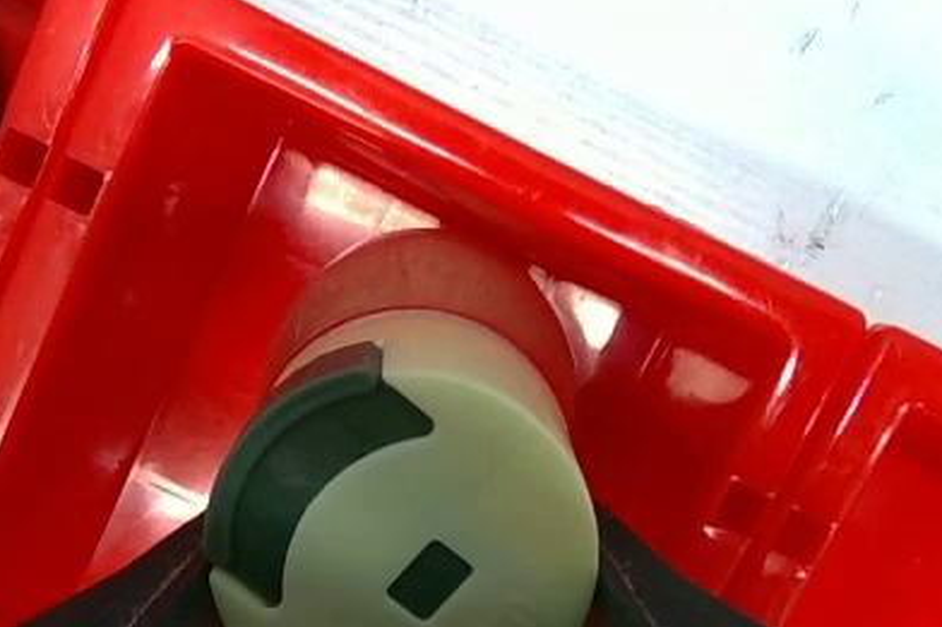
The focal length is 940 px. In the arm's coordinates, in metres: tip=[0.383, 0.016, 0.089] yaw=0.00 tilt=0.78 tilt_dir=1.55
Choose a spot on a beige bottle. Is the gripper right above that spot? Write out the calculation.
Beige bottle: at (404, 572)
Spot straight below the gripper: (415, 518)
Offset right in the image ≈ -0.001 m
Offset up in the image ≈ 0.003 m
Image right, in the arm's axes = (cos(yaw), sin(yaw)) = (cos(0.00), sin(0.00)) = (1.000, 0.000)
Image up, in the arm's axes = (-sin(yaw), cos(yaw)) = (0.000, 1.000)
Move = offset right × image right + offset up × image up = -0.001 × (1.000, 0.000) + 0.003 × (0.000, 1.000) = (-0.001, 0.003) m
Goal = tip + move = (0.383, 0.016) + (-0.001, 0.003) = (0.382, 0.019) m
Distance to move = √((-0.001)² + 0.003²) = 0.003 m
Lined up (within 0.02 m)? 0.003 < 0.02, so yes
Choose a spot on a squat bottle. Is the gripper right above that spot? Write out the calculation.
Squat bottle: at (424, 284)
Spot straight below the gripper: (415, 518)
Offset right in the image ≈ 0.001 m
Offset up in the image ≈ 0.037 m
Image right, in the arm's axes = (cos(yaw), sin(yaw)) = (cos(0.00), sin(0.00)) = (1.000, 0.000)
Image up, in the arm's axes = (-sin(yaw), cos(yaw)) = (0.000, 1.000)
Move = offset right × image right + offset up × image up = 0.001 × (1.000, 0.000) + 0.037 × (0.000, 1.000) = (0.001, 0.037) m
Goal = tip + move = (0.383, 0.016) + (0.001, 0.037) = (0.384, 0.053) m
Distance to move = √(0.001² + 0.037²) = 0.037 m
Lined up (within 0.02 m)? 0.037 ≥ 0.02, so no
